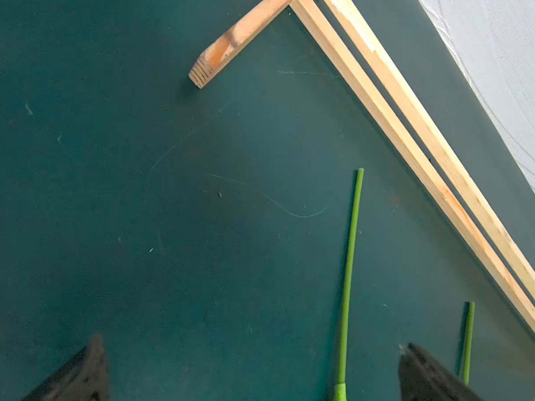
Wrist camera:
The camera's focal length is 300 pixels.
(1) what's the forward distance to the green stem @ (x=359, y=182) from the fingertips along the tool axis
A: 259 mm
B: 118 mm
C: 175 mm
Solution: C
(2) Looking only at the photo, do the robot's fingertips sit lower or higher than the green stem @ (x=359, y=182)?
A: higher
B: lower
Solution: B
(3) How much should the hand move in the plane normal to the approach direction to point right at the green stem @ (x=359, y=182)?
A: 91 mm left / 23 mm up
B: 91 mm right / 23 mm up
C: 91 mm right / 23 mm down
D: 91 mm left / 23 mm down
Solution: C
